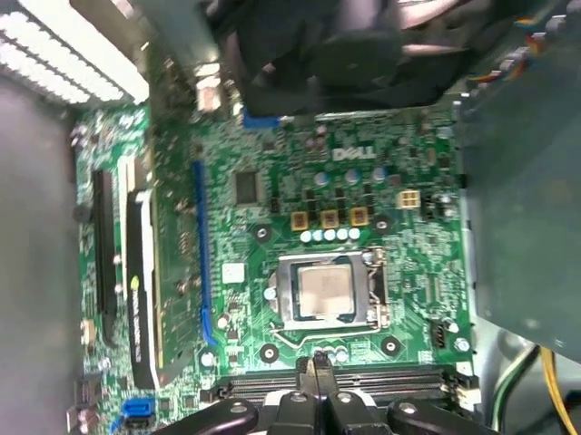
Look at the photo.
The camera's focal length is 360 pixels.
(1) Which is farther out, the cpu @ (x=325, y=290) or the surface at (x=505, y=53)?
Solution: the cpu @ (x=325, y=290)
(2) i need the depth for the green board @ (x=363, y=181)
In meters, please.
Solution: ~0.227 m
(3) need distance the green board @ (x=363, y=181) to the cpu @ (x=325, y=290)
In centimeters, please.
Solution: ~7.2 cm
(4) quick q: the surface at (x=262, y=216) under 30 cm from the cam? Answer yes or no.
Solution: yes
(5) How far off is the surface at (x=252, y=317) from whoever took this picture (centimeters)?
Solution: ~22.5 cm
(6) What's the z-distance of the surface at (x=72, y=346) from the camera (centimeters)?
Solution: ~22.5 cm
